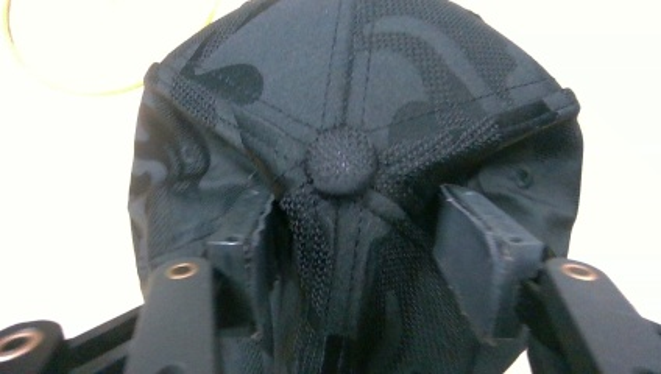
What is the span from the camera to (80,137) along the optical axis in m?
0.230

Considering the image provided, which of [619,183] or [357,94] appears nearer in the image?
[357,94]

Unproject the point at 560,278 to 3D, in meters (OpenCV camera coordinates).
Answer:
(0.045, 0.018, 0.065)

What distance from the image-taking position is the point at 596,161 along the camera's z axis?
20.6 centimetres

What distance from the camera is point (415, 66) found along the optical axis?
98mm

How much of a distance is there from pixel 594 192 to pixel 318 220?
19.7 centimetres

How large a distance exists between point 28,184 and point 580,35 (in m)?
0.382

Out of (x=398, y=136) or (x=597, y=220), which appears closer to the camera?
(x=398, y=136)

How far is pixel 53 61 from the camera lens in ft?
0.801

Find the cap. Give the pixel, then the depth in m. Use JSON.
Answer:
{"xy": [343, 102], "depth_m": 0.094}

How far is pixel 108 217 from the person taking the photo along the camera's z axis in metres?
0.216

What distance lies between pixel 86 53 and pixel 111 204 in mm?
117

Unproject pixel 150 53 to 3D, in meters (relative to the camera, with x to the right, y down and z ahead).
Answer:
(-0.128, -0.095, 0.240)

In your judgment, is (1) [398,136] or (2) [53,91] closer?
(1) [398,136]

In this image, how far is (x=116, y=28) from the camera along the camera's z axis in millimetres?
247

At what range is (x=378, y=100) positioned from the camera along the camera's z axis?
0.095 meters

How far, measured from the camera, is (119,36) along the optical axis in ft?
0.804

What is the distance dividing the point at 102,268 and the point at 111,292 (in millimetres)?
16
